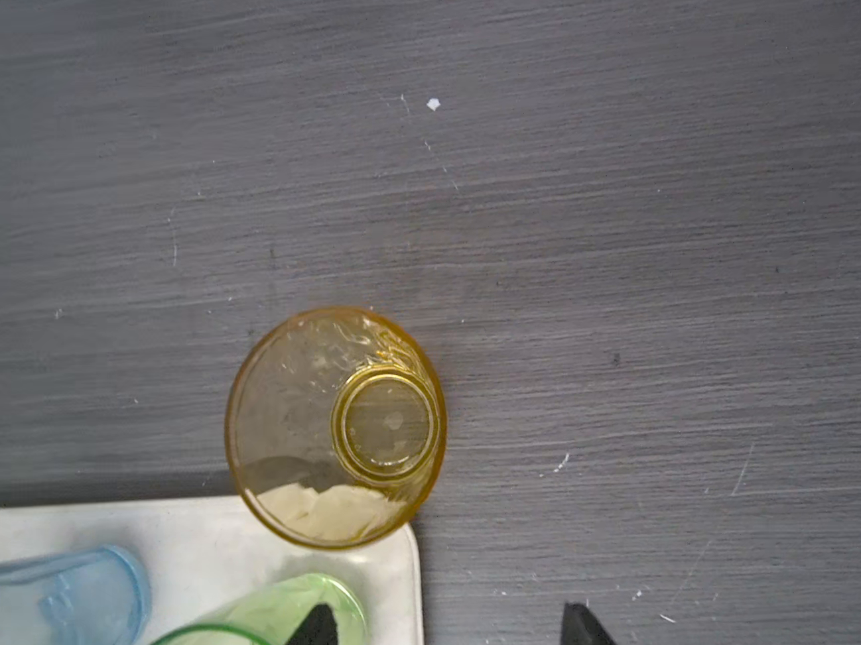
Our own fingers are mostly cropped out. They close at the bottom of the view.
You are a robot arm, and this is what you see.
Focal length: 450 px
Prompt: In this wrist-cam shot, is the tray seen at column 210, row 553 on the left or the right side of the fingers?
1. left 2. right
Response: 1

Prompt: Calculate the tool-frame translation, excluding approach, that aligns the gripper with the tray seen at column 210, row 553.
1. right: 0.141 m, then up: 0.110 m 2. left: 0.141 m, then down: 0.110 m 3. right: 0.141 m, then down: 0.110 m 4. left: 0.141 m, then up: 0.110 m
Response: 2

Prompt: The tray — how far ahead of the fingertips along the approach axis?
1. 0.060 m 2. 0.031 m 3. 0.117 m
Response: 3

